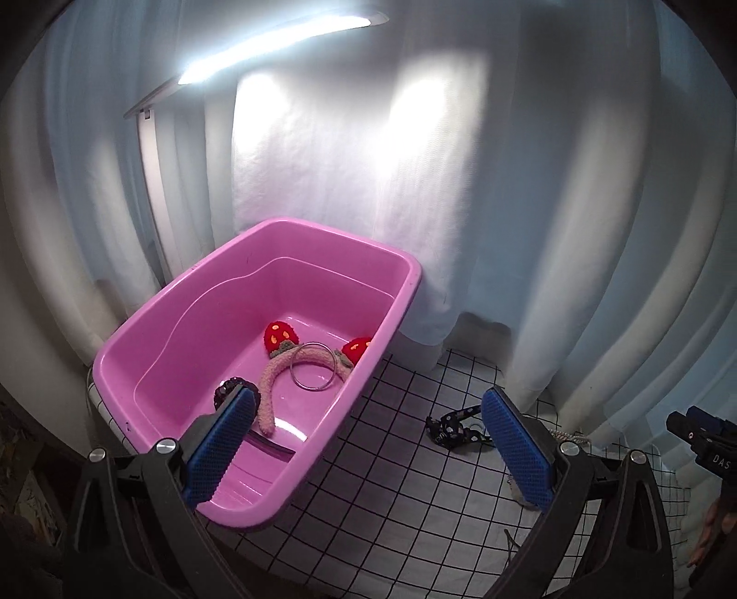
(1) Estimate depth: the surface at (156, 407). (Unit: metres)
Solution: 0.266
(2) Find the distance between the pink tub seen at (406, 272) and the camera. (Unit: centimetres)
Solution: 34.6
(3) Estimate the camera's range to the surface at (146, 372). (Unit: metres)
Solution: 0.251
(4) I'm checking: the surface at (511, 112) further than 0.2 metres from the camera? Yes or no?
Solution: Yes
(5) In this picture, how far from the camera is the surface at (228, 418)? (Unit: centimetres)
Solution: 8.5
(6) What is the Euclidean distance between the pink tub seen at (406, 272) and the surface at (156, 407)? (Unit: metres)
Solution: 0.364
